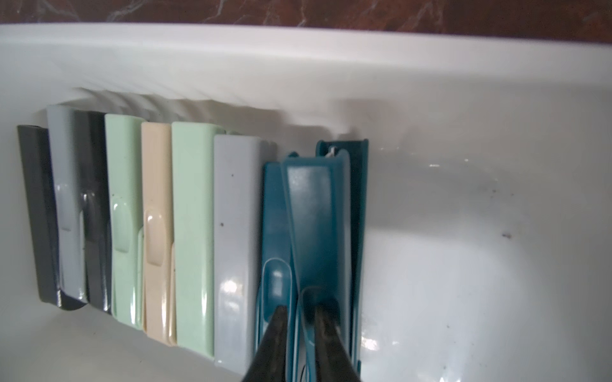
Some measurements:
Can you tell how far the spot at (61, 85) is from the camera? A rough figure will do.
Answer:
134 mm
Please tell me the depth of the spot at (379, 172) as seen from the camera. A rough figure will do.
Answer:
125 mm
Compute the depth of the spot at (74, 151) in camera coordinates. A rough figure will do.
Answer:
146 mm
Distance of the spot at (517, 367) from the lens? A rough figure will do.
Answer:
110 mm
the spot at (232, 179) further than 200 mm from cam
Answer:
no
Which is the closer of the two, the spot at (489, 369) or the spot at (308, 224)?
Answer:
the spot at (308, 224)
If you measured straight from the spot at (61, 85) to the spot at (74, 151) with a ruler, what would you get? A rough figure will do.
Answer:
39 mm
